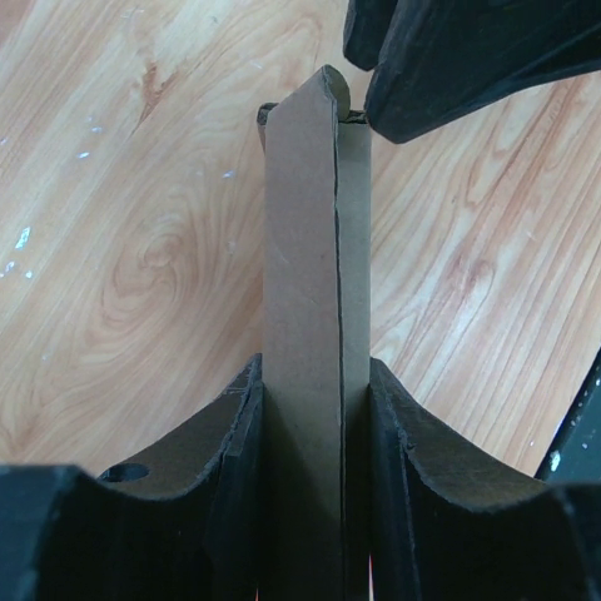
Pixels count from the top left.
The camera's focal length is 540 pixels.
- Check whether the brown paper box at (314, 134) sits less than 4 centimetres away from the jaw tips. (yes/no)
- No
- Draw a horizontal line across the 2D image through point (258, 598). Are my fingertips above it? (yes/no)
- Yes
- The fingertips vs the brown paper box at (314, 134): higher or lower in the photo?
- Lower
